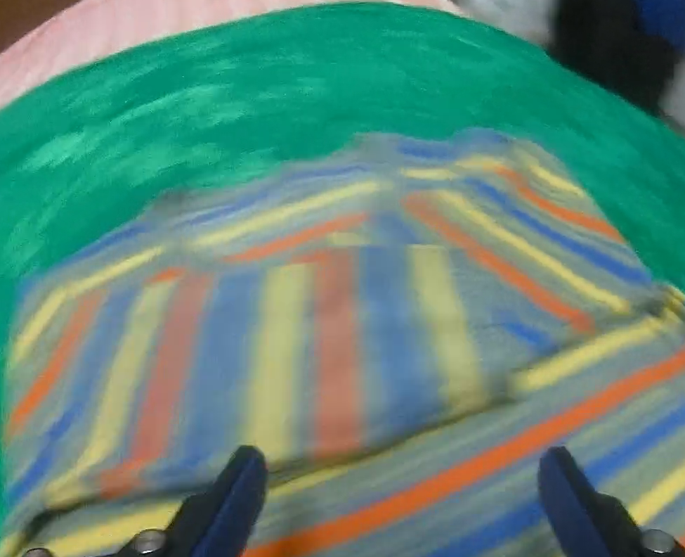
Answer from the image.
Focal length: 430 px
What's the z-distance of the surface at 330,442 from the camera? From the viewpoint of this photo, the surface at 330,442 is 16.5 cm away.
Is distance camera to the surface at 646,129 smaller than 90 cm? Yes
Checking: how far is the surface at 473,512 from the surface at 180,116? The 3D distance between the surface at 473,512 and the surface at 180,116 comes to 43.6 cm.
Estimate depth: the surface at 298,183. Looking through the camera, the surface at 298,183 is about 29.5 cm away.
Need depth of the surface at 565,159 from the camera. The z-distance from the camera to the surface at 565,159 is 31.3 cm.
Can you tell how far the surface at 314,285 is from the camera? The surface at 314,285 lies at roughly 22.7 cm from the camera.
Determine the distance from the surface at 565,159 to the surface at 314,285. The direct distance between the surface at 565,159 and the surface at 314,285 works out to 23.5 cm.
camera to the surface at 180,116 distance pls The surface at 180,116 is at a depth of 41.4 cm.
